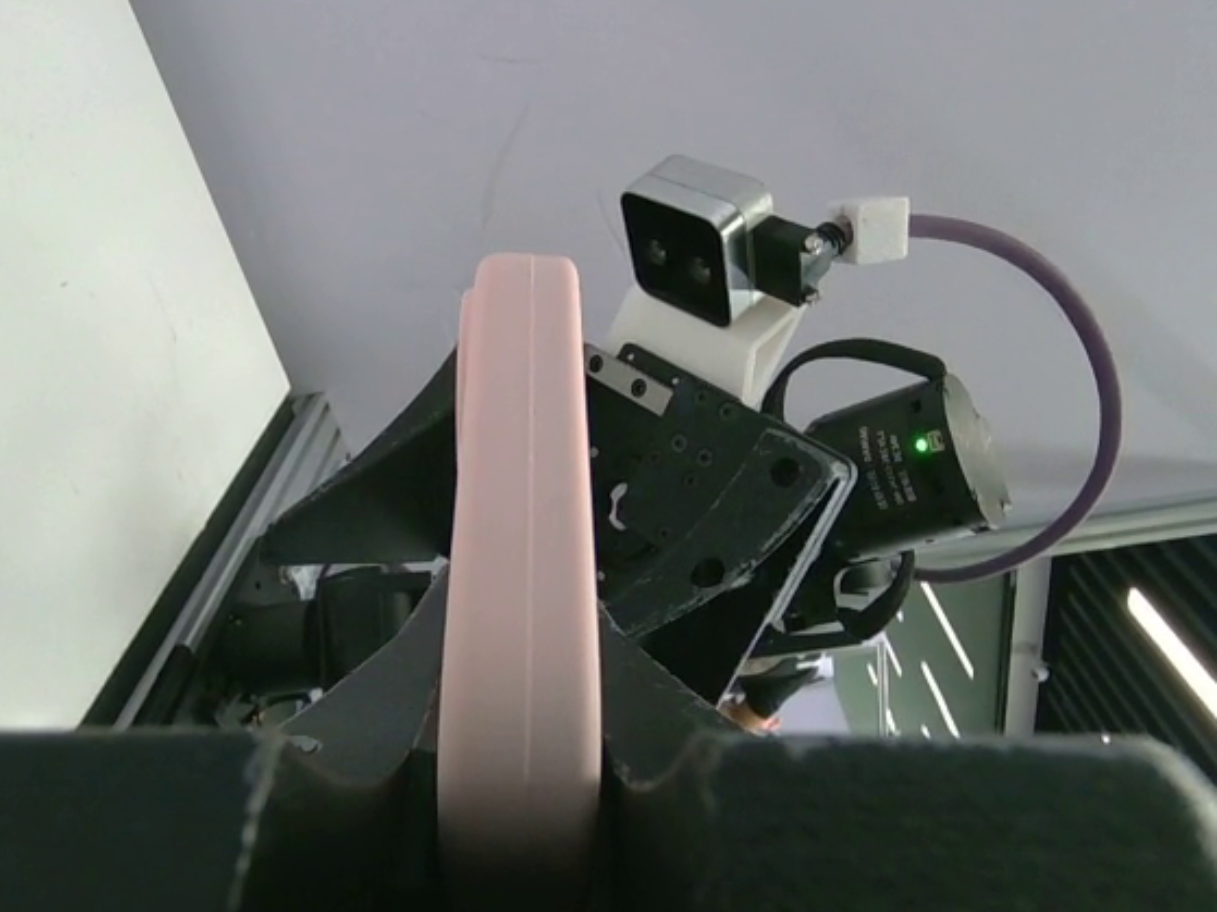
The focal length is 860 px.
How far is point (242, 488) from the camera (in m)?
0.653
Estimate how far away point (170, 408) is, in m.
0.569
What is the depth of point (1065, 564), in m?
3.948
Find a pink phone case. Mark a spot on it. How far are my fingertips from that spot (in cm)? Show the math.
Where the fingertips would meet: pixel (515, 577), depth ≈ 14.9 cm
Pink phone case: pixel (517, 699), depth ≈ 7.0 cm
Ahead = object depth - fingertip depth = 7.0 - 14.9 = -7.9 cm
Right of the fingertips ≈ 0.1 cm
Down from the fingertips ≈ 0.1 cm
Straight-line distance = √(ahead² + right² + down²) = √((-7.9)² + 0.1² + 0.1²) = 7.9 cm
